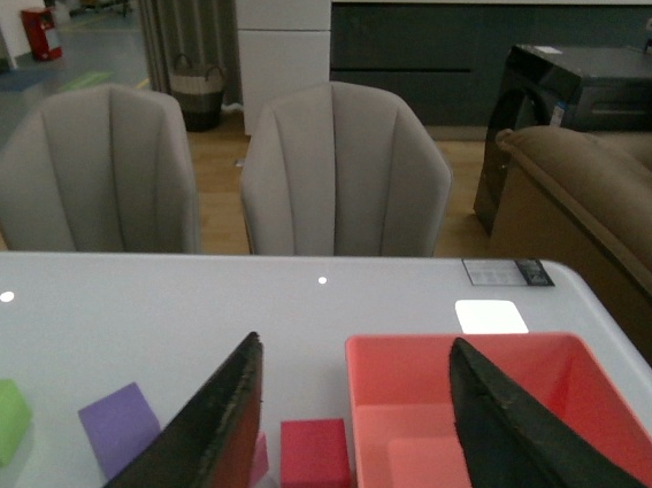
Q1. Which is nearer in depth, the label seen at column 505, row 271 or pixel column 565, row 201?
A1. Looks like the label seen at column 505, row 271.

